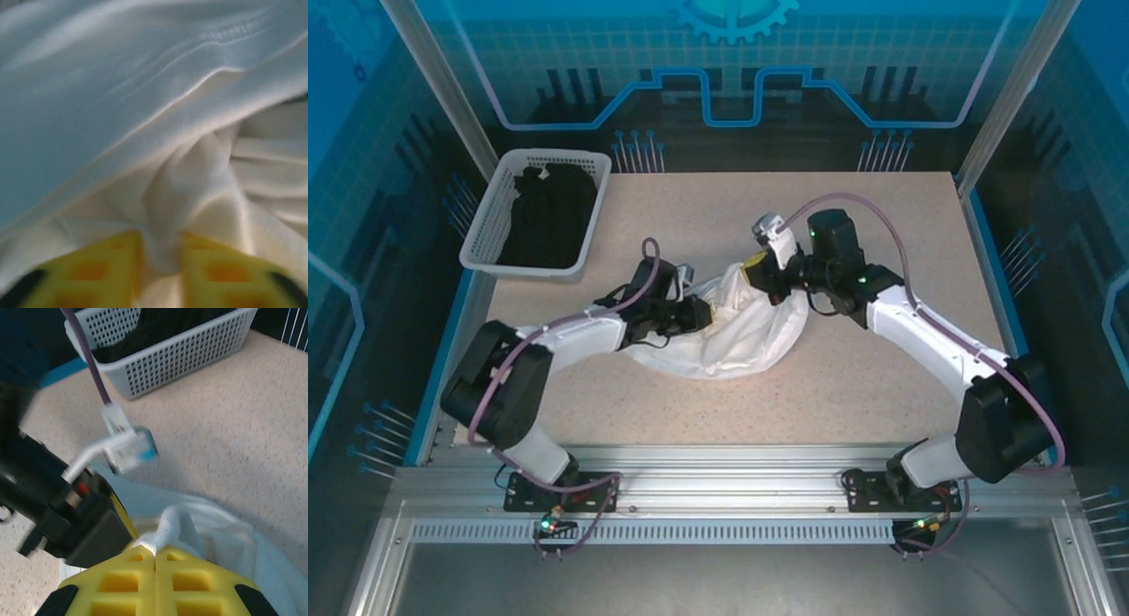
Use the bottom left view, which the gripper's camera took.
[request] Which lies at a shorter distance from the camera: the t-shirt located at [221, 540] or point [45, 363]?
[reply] point [45, 363]
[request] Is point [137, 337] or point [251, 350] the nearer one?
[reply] point [137, 337]
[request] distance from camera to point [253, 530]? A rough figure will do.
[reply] approx. 29 centimeters
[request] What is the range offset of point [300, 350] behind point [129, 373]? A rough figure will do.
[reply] approx. 8 centimeters
